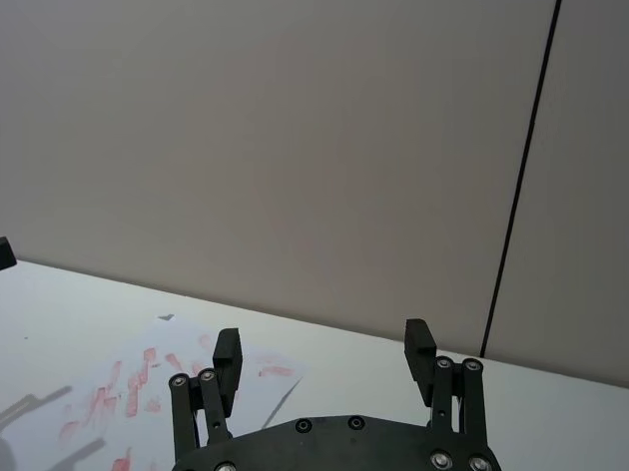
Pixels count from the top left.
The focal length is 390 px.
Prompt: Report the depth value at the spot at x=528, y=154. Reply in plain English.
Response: It's 39.2 centimetres away.

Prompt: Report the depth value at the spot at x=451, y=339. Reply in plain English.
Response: It's 47.3 centimetres away.

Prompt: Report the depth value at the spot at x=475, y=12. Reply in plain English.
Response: It's 36.8 centimetres away.

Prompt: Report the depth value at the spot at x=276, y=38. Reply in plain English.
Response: It's 43.1 centimetres away.

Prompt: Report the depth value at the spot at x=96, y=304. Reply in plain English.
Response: It's 52.8 centimetres away.

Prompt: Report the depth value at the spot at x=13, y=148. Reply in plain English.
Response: It's 58.4 centimetres away.

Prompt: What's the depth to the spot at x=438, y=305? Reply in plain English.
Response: Looks like 46.5 centimetres.

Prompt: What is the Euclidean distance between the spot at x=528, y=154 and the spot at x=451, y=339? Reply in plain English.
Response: They're about 22.9 centimetres apart.

